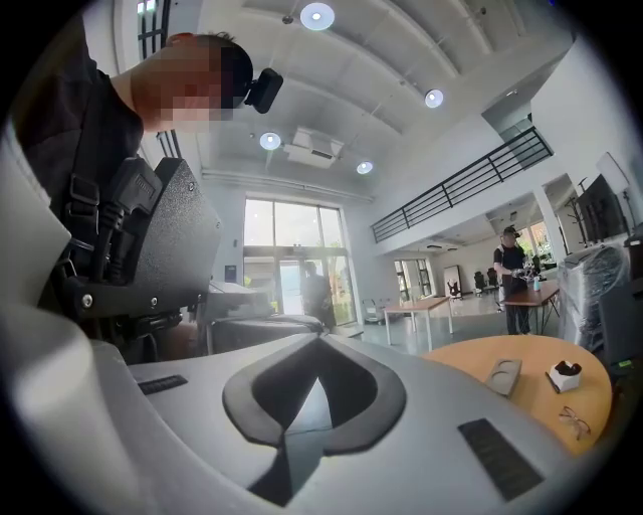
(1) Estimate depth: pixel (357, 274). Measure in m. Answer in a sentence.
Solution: It's 6.12 m away.
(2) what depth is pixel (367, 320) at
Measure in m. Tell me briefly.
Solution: 5.55 m.
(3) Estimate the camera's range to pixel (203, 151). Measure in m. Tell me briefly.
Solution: Looks like 3.40 m.
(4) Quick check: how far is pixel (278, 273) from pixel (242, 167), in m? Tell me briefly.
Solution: About 4.04 m.
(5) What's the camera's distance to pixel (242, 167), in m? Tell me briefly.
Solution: Roughly 4.64 m.
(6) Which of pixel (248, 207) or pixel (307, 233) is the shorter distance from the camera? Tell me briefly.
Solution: Looks like pixel (248, 207).
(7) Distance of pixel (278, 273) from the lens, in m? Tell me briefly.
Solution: Close to 5.07 m.
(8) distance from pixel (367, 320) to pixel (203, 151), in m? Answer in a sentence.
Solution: It's about 8.19 m.
